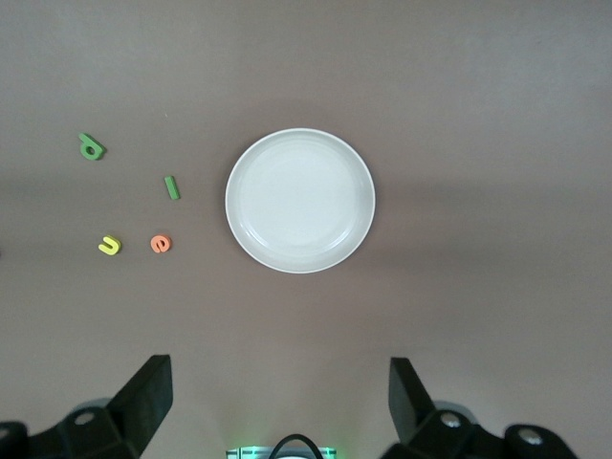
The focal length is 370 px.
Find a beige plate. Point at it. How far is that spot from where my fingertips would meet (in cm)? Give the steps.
Where the fingertips would meet: pixel (284, 365), depth ≈ 16.4 cm
Beige plate: pixel (300, 200), depth ≈ 51.2 cm
Forward = object depth - fingertip depth = 51.2 - 16.4 = 34.8 cm
Right of the fingertips ≈ 0.0 cm
Down from the fingertips ≈ -10.2 cm
Total distance = √(forward² + right² + down²) = √(34.8² + 0.0² + (-10.2)²) = 36.3 cm
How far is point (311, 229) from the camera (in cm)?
52.6
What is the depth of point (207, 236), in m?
0.526
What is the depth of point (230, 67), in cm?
45.7
